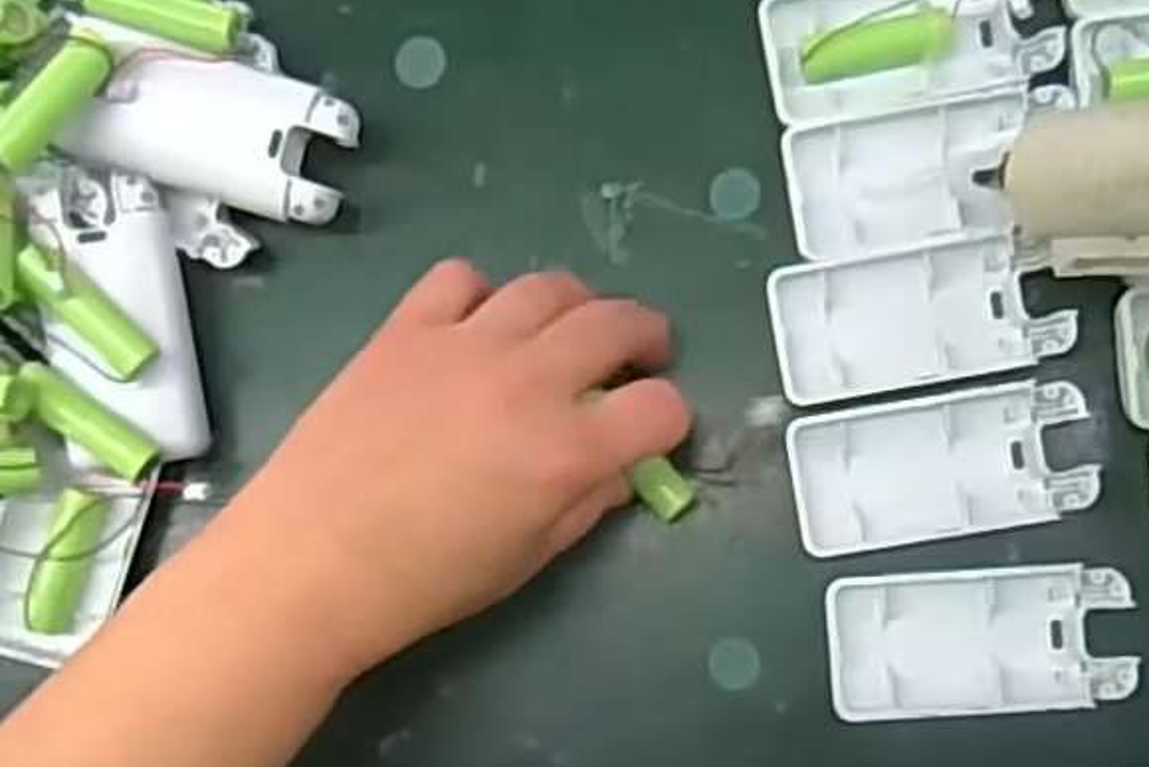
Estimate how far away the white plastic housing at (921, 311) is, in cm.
41.1
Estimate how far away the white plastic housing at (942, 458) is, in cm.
40.7
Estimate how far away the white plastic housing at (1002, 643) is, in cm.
40.4
